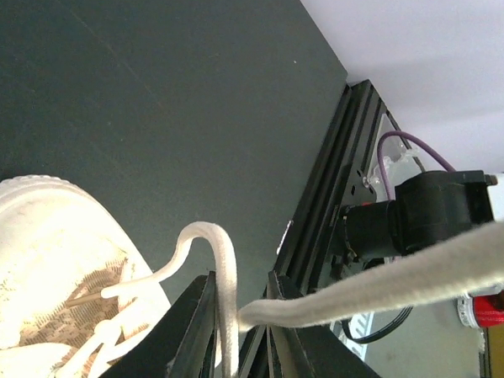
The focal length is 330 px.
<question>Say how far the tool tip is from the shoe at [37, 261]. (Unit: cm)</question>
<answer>Something like 10.6 cm.</answer>
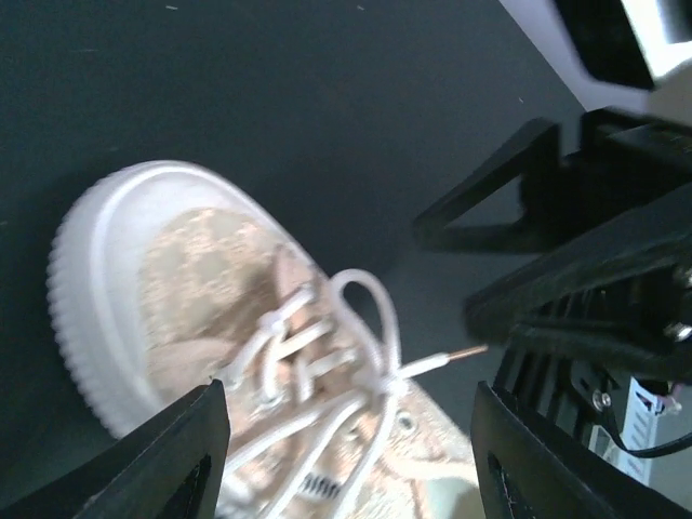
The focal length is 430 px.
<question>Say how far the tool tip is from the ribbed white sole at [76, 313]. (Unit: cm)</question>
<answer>Something like 10.6 cm.</answer>
